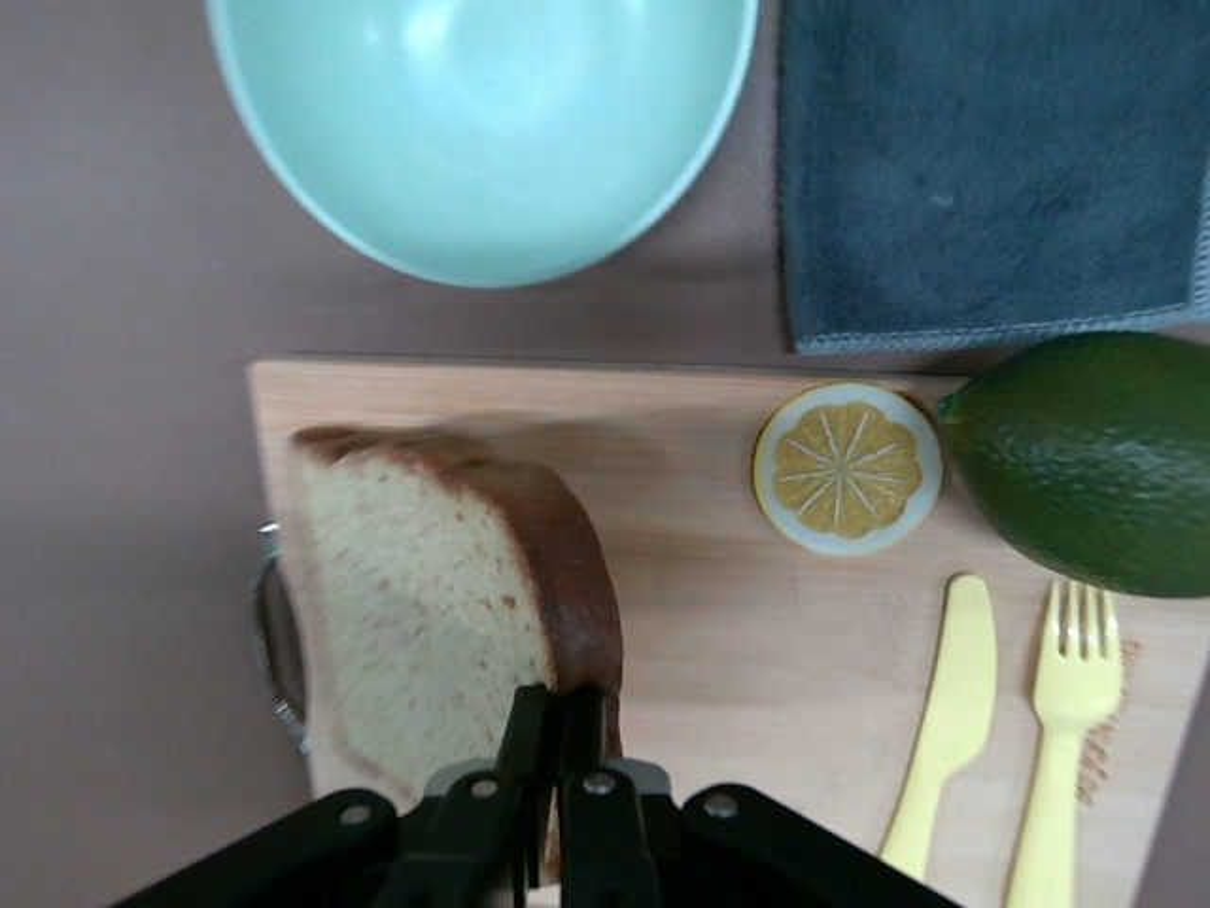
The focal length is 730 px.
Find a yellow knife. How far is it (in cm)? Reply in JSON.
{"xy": [955, 723], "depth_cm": 25.7}
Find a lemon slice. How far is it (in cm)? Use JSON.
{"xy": [846, 464], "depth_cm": 23.3}
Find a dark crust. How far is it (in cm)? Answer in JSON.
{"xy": [553, 528], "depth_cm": 15.1}
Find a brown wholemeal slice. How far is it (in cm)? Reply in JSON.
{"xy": [447, 576], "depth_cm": 16.0}
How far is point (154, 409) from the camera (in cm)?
27.5
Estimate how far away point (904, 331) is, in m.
0.225
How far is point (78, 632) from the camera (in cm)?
31.5
